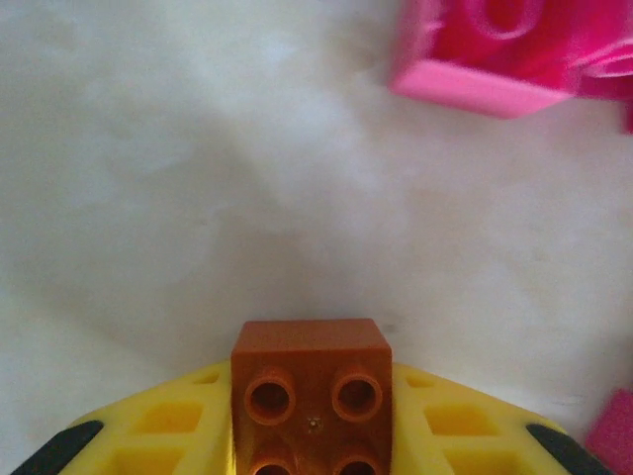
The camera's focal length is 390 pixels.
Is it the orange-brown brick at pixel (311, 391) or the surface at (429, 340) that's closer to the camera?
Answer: Going with the orange-brown brick at pixel (311, 391).
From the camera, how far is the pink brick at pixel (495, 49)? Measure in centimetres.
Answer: The pink brick at pixel (495, 49) sits about 7.5cm away.
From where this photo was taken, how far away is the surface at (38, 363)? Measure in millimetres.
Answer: 91mm.
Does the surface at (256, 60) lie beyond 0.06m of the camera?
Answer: Yes
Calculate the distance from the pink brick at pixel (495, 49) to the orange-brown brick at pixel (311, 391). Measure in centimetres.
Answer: My estimate is 7.5cm.
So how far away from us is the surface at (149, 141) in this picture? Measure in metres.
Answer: Approximately 0.090m.
